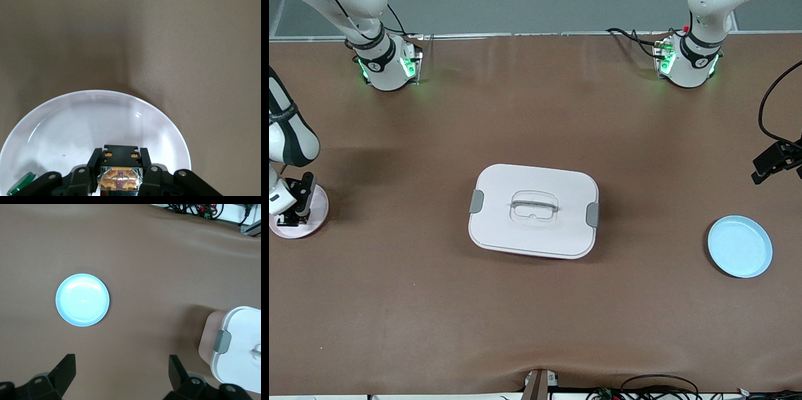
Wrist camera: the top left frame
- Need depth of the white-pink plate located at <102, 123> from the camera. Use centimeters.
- ~15.5 cm
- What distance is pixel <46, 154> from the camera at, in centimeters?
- ~15.9 cm
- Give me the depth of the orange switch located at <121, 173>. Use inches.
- ~4.7 in
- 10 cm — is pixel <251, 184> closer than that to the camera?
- no
